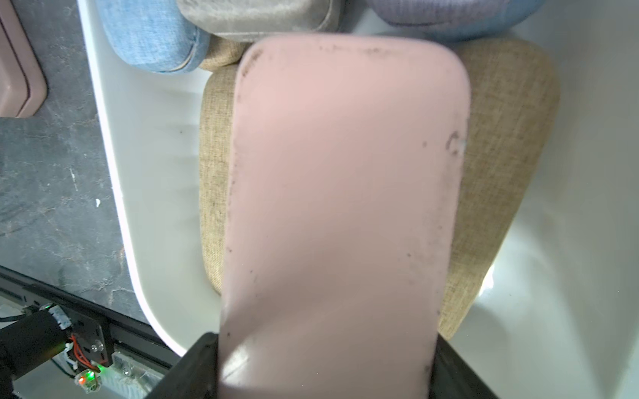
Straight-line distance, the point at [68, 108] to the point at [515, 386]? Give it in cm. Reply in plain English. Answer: Close to 43.6 cm.
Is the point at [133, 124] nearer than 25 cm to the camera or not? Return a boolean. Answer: true
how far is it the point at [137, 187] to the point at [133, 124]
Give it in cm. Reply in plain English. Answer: It's about 3.7 cm.
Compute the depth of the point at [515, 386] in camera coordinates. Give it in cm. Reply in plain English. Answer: Close to 12.9 cm.
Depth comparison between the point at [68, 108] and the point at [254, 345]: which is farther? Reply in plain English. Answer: I think the point at [68, 108].
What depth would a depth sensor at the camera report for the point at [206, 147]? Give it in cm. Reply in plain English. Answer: 16.1 cm, roughly.
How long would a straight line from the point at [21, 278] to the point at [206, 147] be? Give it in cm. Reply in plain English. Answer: About 49.9 cm apart.
